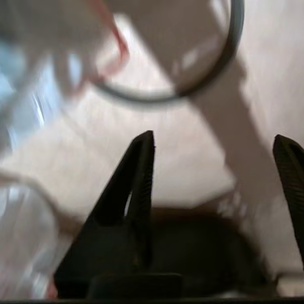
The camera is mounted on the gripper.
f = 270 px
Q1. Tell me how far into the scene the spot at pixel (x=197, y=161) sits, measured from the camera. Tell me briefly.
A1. Maybe 57.6 cm.

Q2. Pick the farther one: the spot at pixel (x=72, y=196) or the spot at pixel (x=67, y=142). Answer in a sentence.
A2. It would be the spot at pixel (x=72, y=196).

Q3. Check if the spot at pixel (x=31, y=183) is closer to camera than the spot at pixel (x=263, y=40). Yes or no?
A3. no

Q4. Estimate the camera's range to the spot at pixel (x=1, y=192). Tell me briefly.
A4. 52.2 cm or so.

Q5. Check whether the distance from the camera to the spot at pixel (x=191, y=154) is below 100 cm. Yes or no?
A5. yes

